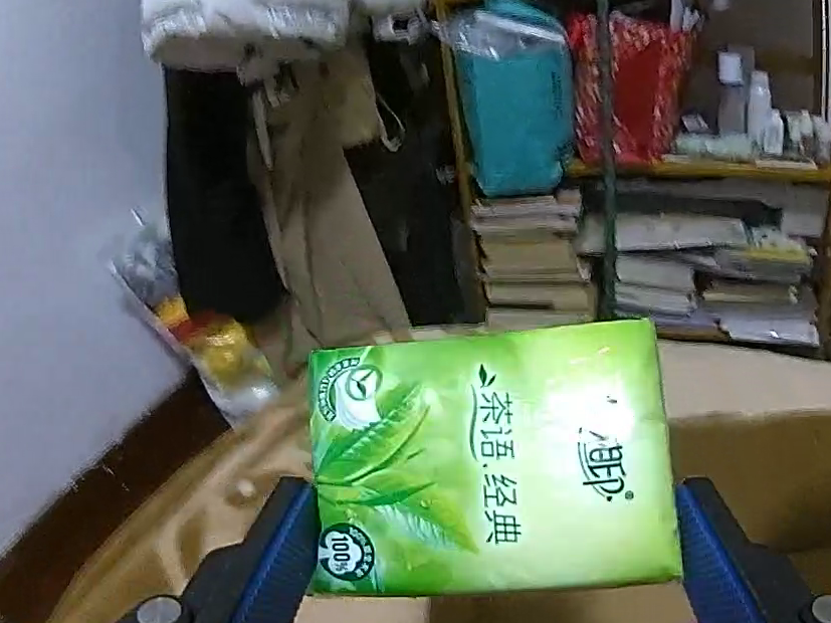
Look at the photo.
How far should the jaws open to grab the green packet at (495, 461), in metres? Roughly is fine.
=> 0.07 m.
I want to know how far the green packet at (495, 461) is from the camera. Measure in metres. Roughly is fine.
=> 0.11 m.
